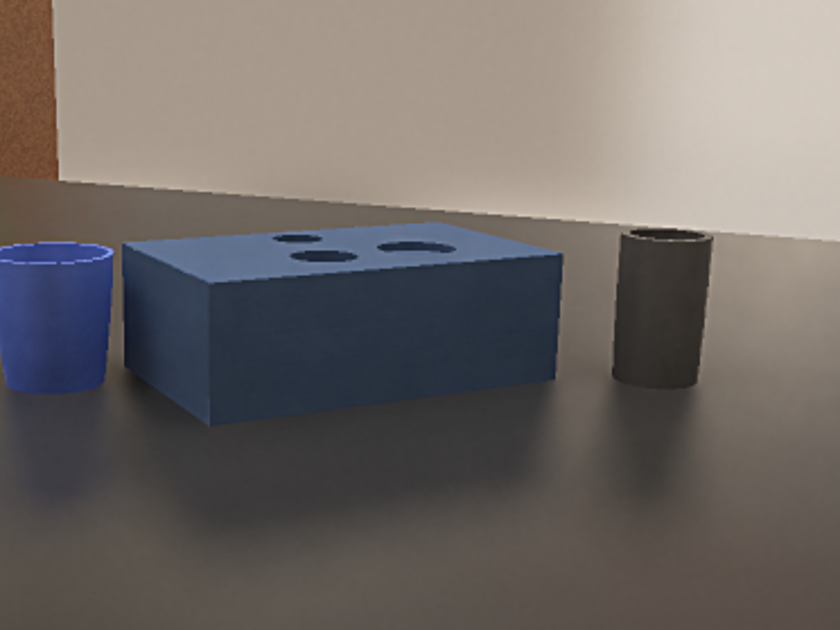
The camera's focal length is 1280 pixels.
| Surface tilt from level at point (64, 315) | 85° |
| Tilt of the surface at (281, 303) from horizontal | 90° |
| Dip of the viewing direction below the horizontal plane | 12° |
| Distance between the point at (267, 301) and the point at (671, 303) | 20.9 centimetres |
